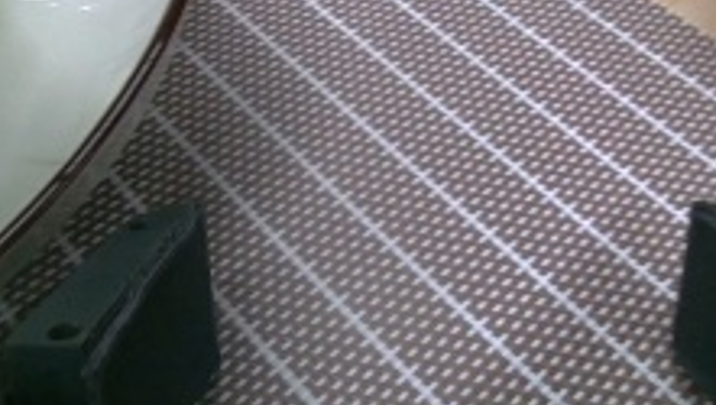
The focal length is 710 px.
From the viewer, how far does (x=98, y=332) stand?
65 mm

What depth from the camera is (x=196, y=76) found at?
0.432ft

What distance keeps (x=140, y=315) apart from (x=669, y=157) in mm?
93

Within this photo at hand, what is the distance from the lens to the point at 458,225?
116 mm

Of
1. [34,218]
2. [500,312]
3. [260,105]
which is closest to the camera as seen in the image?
[34,218]

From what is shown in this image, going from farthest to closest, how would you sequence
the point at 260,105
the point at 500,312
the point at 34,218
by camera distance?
the point at 260,105 → the point at 500,312 → the point at 34,218

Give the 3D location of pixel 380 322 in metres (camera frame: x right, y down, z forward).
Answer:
(0.004, 0.018, 0.107)

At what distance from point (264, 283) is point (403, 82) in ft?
0.151

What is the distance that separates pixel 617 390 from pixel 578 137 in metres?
0.045

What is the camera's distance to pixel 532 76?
0.131 m

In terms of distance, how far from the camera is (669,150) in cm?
12.2

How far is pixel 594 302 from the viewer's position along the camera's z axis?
0.108 meters

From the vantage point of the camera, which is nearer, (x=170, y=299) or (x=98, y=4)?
(x=170, y=299)

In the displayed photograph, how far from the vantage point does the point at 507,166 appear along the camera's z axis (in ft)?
0.397

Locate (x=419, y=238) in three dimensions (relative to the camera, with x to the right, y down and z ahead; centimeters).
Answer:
(1.0, 0.6, 11.4)

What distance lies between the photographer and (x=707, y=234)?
0.083m

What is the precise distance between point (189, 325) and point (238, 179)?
4.2 cm

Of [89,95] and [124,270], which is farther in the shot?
[89,95]

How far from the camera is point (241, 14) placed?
139 mm

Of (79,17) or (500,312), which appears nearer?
(500,312)

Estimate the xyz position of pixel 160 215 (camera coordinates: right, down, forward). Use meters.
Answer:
(-0.025, 0.002, 0.088)

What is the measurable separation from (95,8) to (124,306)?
78 millimetres
